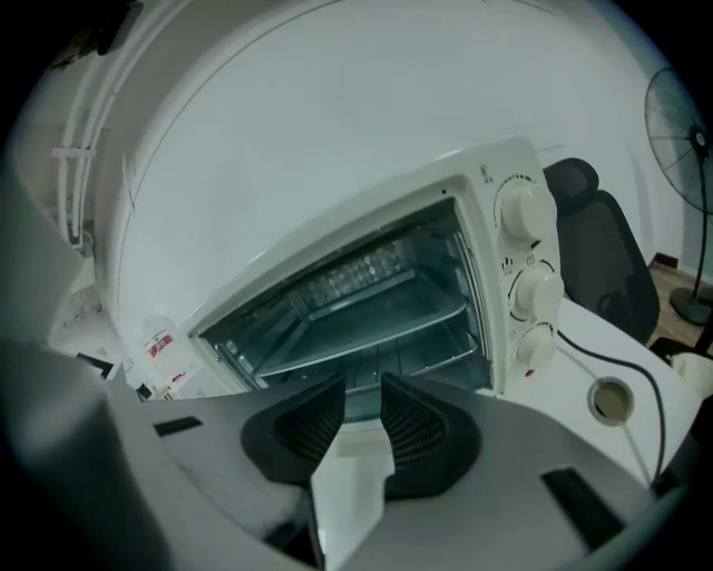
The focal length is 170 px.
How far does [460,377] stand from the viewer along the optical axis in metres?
0.192

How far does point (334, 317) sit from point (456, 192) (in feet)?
1.097

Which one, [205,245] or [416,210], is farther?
[205,245]

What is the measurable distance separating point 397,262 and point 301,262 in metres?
0.267

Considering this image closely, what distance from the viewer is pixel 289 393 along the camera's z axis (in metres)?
0.070

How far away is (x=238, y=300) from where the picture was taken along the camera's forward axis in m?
0.134

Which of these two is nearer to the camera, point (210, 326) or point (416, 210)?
point (416, 210)

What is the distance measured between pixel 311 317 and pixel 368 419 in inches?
10.95

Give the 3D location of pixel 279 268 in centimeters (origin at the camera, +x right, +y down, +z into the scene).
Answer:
(-5.9, -1.6, 11.6)

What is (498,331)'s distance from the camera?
117 mm

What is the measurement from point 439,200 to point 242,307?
0.195 m

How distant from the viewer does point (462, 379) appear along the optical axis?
7.37 inches

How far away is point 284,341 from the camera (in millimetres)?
314

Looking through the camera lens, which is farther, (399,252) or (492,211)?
(399,252)

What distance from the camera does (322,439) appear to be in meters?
0.080

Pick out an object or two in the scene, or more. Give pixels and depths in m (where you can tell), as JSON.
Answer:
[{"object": "open oven", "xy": [496, 261], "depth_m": 0.096}, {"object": "tray", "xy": [378, 320]}]

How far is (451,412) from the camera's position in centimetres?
5.4

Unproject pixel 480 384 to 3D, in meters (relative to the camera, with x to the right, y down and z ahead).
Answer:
(0.150, 0.117, 0.165)
